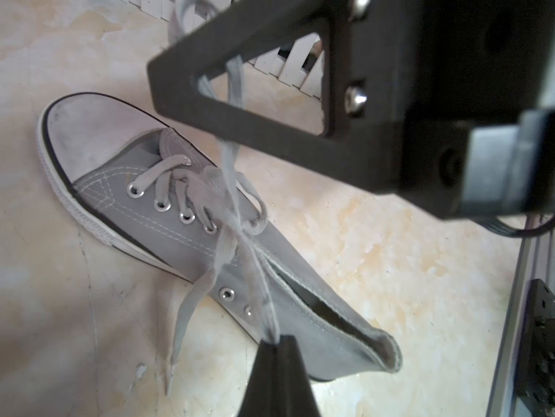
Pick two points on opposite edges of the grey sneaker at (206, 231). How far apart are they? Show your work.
True size ≈ 23.9 cm
Edges: (39, 120), (401, 361)
Size in pixels = sqrt((401 - 39)^2 + (361 - 120)^2) = 435 px
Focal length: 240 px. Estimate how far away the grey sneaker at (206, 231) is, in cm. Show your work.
Distance = focal length * true size / size in pixels = 240 * 23.9 / 435 = 13.2 cm
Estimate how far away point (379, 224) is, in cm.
28.0
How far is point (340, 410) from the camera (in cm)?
18.2
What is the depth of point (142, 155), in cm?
15.0
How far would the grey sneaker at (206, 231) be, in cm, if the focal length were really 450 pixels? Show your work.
Distance = focal length * true size / size in pixels = 450 * 23.9 / 435 = 24.7 cm
